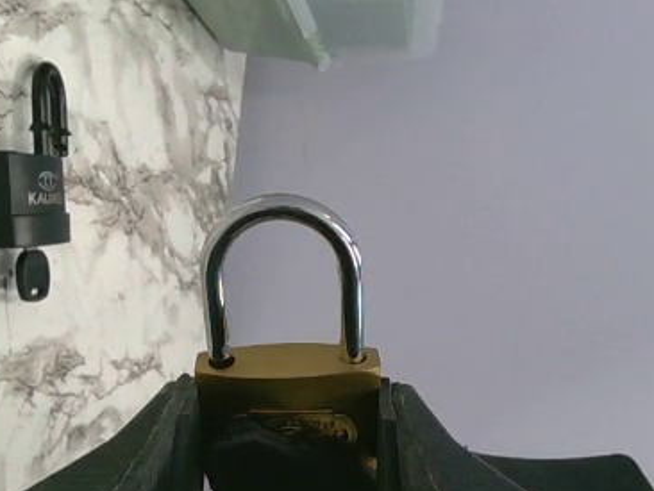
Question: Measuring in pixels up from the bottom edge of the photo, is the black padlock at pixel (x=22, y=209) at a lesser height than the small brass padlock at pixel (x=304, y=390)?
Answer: no

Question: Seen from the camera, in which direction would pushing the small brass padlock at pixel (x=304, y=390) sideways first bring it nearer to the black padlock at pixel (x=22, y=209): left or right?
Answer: left

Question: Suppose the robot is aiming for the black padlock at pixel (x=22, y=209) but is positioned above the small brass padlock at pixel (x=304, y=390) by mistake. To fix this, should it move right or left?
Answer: left

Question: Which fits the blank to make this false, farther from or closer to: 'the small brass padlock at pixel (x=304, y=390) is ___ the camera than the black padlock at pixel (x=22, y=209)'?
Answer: farther from

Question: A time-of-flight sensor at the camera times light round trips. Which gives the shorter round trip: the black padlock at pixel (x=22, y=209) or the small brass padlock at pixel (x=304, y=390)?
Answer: the small brass padlock

